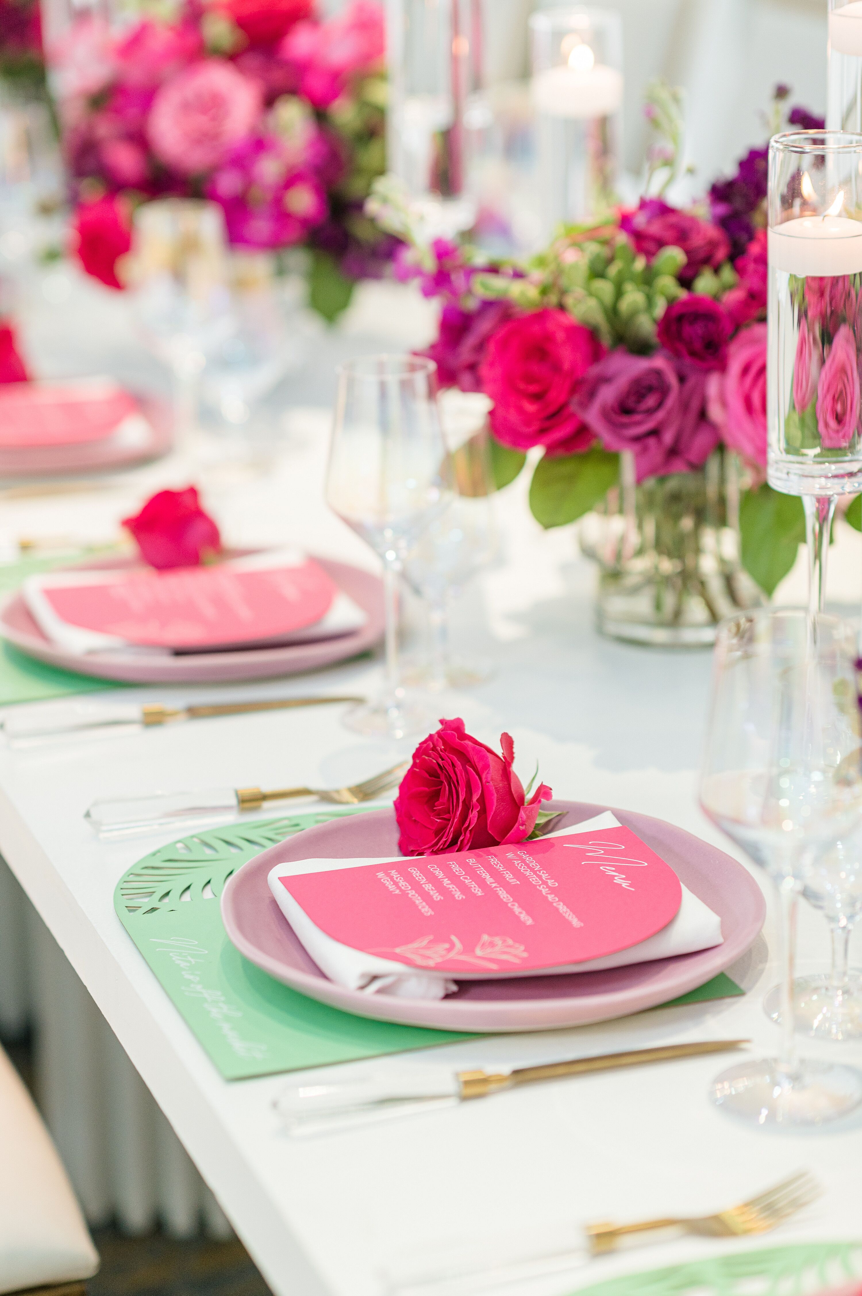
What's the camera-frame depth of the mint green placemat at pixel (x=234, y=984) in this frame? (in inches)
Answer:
49.5 inches
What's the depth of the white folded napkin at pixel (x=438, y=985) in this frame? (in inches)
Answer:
47.8 inches
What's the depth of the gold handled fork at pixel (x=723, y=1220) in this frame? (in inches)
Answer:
42.9 inches
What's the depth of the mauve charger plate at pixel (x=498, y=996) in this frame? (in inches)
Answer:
48.2 inches
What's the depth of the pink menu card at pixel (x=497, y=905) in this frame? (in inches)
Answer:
49.8 inches
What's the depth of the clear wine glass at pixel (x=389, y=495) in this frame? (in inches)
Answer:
62.8 inches
